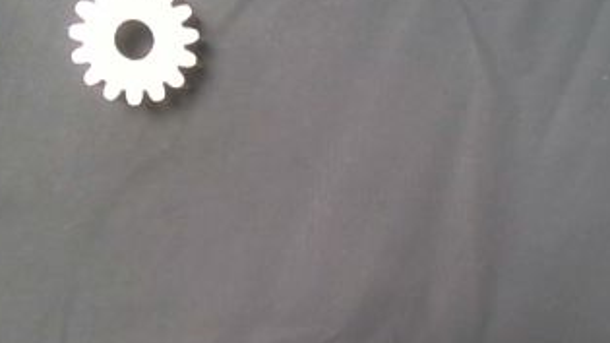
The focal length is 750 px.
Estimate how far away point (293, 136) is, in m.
0.344
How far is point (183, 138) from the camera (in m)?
0.340
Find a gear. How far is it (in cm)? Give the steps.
Location: (132, 37)
Edge pixels: (74, 39), (198, 39)
Span in the image = 198 - 74 = 124 px
Real span ≈ 5.1 cm
Depth = focal length · real span / span in the image = 750 · 5.1 / 124 = 30.8 cm
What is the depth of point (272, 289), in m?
0.356
